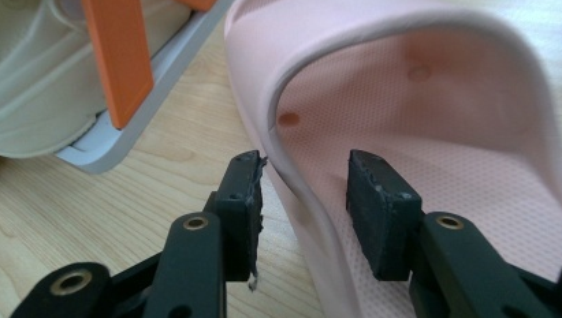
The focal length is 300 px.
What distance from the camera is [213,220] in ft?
0.232

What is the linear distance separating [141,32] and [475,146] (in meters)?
0.189

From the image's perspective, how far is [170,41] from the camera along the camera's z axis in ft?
0.721

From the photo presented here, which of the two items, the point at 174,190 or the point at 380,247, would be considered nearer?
the point at 380,247

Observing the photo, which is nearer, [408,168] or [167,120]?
[408,168]

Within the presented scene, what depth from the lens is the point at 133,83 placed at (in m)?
0.183

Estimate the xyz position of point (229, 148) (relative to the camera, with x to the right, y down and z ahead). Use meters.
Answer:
(-0.030, -0.006, 0.174)

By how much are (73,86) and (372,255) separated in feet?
0.629

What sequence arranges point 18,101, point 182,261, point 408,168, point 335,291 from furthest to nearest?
point 18,101 → point 408,168 → point 335,291 → point 182,261

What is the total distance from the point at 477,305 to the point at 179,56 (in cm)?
21.5

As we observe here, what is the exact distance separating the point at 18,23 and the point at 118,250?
13.2 centimetres

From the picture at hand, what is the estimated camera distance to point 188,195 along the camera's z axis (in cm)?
16.6

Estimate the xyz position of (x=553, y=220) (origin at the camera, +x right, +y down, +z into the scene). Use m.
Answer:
(0.089, 0.020, 0.096)

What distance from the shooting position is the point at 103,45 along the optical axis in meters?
0.160

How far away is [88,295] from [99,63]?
0.153 m

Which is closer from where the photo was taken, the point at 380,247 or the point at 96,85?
the point at 380,247

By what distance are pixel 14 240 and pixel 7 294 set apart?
0.033 meters

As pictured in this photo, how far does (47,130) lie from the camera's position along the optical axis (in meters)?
0.178

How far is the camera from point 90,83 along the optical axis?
0.185 m

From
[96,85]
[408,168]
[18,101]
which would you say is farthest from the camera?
[96,85]

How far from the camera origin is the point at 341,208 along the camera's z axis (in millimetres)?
122

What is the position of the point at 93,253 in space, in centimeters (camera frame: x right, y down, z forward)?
(-10.5, 5.3, 16.6)

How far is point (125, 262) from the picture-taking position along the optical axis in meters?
0.158
